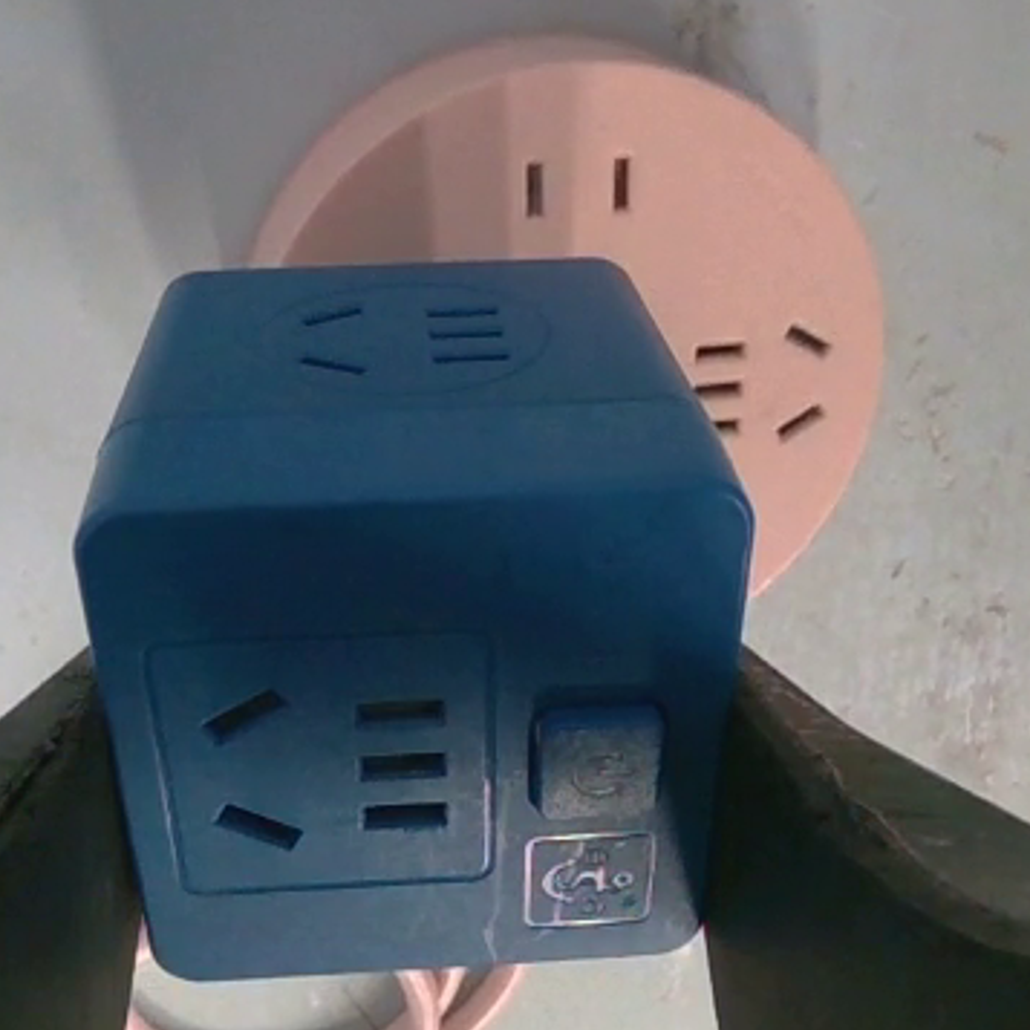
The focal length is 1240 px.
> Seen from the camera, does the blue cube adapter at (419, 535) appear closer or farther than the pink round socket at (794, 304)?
closer
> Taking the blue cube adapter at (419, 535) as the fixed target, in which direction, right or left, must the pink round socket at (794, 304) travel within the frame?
left
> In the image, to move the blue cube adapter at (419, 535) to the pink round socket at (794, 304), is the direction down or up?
up
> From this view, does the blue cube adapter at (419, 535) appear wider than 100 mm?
nope
